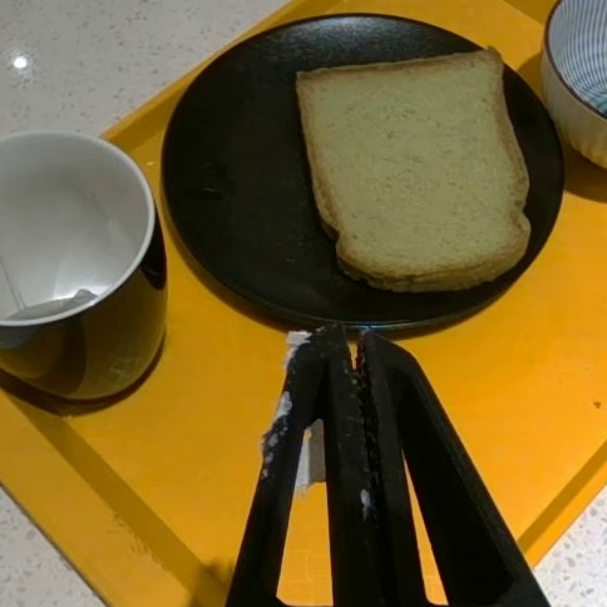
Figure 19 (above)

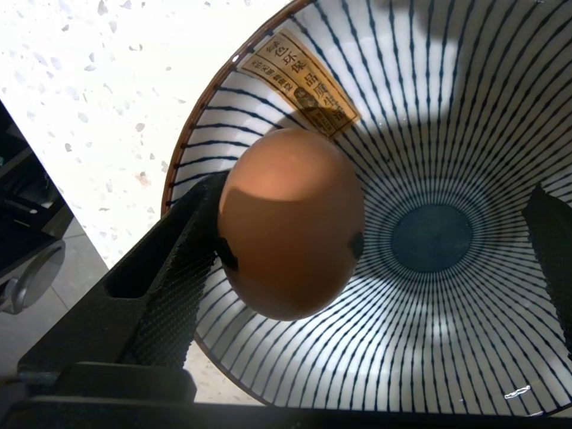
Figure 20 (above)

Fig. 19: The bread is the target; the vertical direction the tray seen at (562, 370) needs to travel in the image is up.
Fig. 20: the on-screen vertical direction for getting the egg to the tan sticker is up
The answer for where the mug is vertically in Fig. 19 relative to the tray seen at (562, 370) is up.
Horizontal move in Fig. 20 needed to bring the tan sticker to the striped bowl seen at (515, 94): right.
